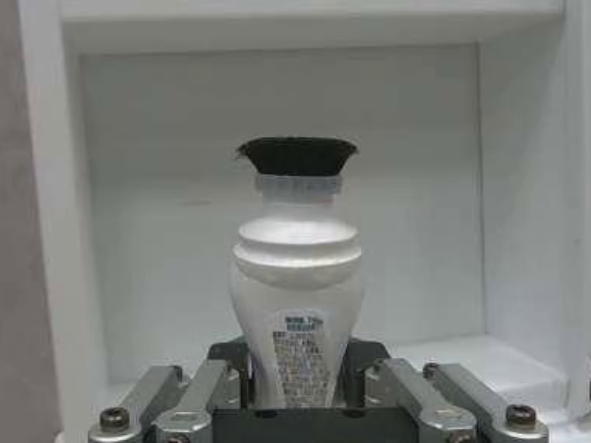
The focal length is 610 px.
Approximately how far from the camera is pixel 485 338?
17.05 inches

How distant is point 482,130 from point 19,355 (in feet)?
1.118

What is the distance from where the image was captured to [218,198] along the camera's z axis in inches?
15.28

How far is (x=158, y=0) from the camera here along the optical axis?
27.9 centimetres

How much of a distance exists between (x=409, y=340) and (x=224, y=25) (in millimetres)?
251

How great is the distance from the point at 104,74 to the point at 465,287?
0.925 feet

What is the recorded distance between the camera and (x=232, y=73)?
382 mm

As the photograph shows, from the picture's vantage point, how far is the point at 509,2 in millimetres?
327

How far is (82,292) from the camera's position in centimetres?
28.2

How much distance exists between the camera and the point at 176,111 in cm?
37.6

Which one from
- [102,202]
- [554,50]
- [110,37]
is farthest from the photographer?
[102,202]

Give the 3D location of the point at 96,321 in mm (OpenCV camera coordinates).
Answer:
(-109, 55, 326)

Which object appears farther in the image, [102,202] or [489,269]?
[489,269]

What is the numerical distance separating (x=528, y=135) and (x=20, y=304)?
328 millimetres

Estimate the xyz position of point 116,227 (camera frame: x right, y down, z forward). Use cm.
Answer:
(-11.2, 0.4, 37.4)

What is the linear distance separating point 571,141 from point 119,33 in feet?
0.803

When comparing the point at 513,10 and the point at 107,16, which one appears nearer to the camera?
the point at 107,16

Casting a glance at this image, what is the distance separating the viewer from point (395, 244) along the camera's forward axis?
42.2 centimetres

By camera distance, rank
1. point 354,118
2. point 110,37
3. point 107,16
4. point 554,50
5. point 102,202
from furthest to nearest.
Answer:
point 354,118
point 102,202
point 554,50
point 110,37
point 107,16

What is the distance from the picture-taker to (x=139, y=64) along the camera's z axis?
366 millimetres

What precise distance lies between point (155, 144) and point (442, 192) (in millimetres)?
198

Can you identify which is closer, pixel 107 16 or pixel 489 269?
pixel 107 16

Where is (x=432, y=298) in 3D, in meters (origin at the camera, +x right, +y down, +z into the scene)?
(0.096, 0.054, 0.432)
